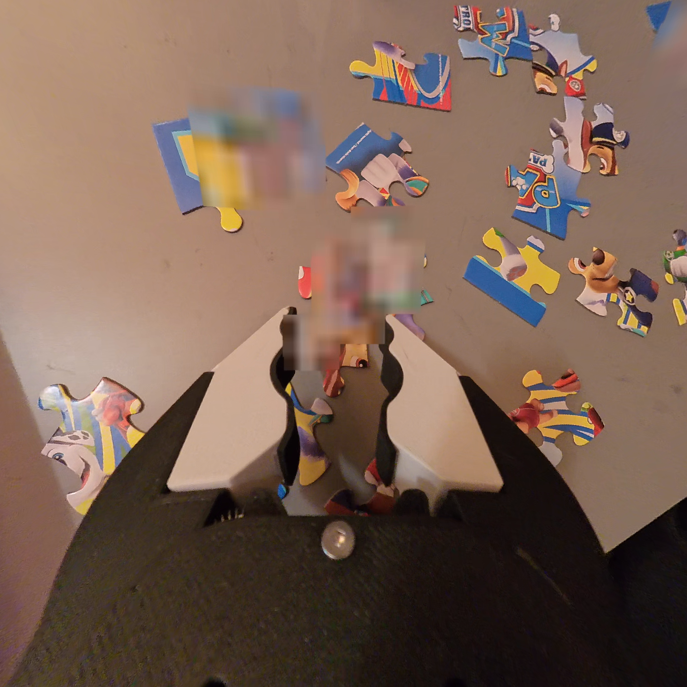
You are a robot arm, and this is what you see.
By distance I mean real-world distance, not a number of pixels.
What's the spatial distance between the point at [513, 487] and the point at [114, 242]?
=> about 20.7 centimeters
For this photo, is the point at [114, 242] or the point at [434, 173] closer to the camera?
=> the point at [114, 242]
Which one is farther, camera-wise: the point at [61, 641] or the point at [199, 313]?
=> the point at [199, 313]
Which one is deeper in the image, the point at [17, 189] or the point at [513, 487]?
=> the point at [17, 189]
At what distance from the camera does the point at [125, 329] appear?
=> about 15.3 centimeters
